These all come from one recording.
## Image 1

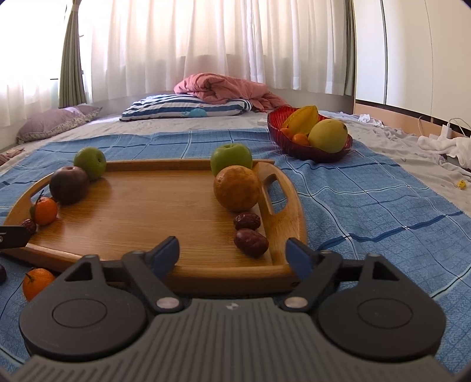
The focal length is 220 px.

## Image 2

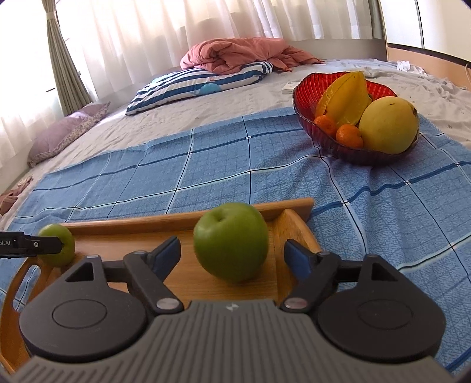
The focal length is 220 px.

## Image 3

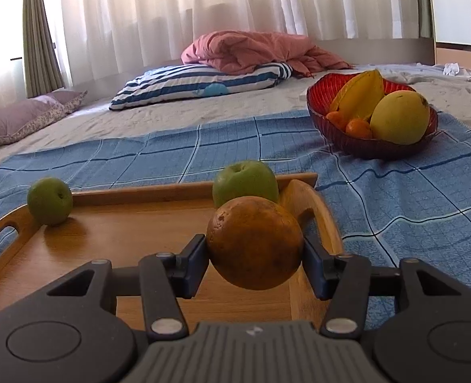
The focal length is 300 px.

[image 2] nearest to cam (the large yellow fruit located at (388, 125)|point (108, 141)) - The large yellow fruit located at (388, 125).
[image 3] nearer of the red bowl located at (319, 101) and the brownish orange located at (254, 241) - The brownish orange.
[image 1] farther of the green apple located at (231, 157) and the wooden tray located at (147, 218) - The green apple.
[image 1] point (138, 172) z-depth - 35cm.
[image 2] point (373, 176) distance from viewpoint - 23cm.
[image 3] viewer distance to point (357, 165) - 36cm.
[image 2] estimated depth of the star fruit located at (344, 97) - 27cm.
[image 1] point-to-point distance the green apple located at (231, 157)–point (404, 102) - 122cm.
